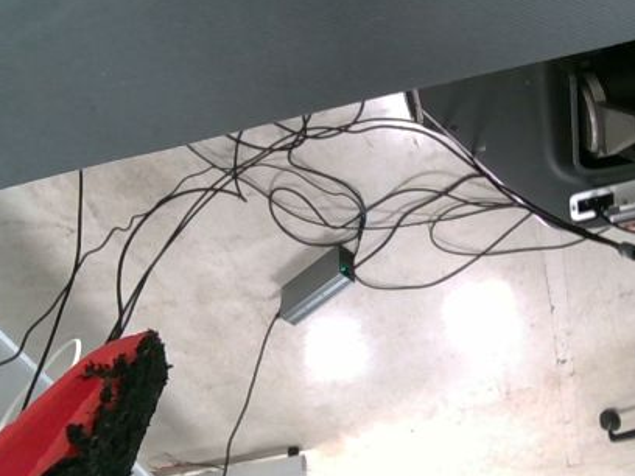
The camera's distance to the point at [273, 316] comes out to 159.9 centimetres.
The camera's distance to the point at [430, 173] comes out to 129.3 centimetres.
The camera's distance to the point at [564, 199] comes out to 93.3 centimetres.
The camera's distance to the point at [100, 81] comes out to 19.9 centimetres.
